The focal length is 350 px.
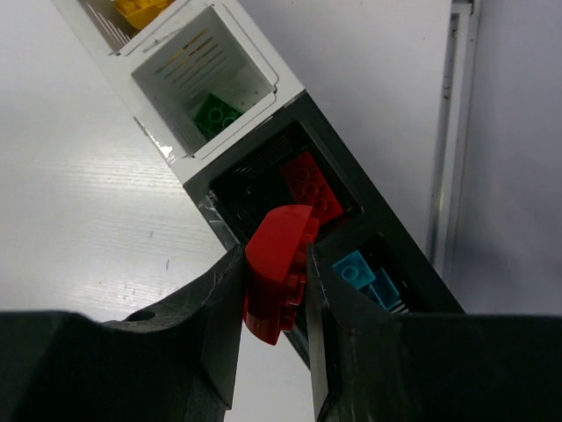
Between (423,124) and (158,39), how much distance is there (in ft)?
0.829

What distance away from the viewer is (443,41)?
0.341m

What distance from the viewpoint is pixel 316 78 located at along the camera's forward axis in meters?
0.354

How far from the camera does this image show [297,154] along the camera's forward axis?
1.009ft

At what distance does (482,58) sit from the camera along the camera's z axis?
0.345m

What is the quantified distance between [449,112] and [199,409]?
0.367 meters

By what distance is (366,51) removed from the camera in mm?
348

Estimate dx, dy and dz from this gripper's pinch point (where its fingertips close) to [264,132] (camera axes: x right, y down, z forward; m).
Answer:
(-0.010, -0.070, 0.082)

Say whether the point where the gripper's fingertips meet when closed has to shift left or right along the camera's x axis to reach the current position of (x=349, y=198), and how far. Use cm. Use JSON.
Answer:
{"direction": "right", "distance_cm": 4.7}

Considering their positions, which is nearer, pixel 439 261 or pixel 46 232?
pixel 439 261

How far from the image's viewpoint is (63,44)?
0.384 meters

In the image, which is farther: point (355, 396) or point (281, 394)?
point (281, 394)

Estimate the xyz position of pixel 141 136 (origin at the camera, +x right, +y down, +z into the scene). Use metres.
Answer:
(-0.160, -0.080, 0.376)

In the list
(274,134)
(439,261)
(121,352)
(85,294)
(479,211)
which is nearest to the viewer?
(121,352)

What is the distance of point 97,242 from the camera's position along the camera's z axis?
1.265 ft

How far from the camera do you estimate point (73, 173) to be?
0.387 metres

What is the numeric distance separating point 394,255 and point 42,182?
1.290 ft

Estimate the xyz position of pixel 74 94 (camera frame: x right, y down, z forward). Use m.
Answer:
(-0.241, -0.129, 0.384)

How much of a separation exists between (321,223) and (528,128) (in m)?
0.200

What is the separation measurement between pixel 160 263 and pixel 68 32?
0.914 feet

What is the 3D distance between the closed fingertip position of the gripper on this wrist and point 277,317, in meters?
0.028

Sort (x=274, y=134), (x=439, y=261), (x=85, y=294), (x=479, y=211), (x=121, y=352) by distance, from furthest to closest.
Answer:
1. (x=85, y=294)
2. (x=439, y=261)
3. (x=479, y=211)
4. (x=274, y=134)
5. (x=121, y=352)

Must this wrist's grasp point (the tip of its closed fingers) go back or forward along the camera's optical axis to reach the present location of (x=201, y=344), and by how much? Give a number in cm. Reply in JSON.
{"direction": "back", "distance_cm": 7.9}

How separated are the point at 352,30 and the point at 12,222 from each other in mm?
437

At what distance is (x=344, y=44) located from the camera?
1.150 feet

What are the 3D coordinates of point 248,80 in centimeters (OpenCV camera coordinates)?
(-3.8, -12.6, 33.7)

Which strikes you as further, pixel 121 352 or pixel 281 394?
pixel 281 394
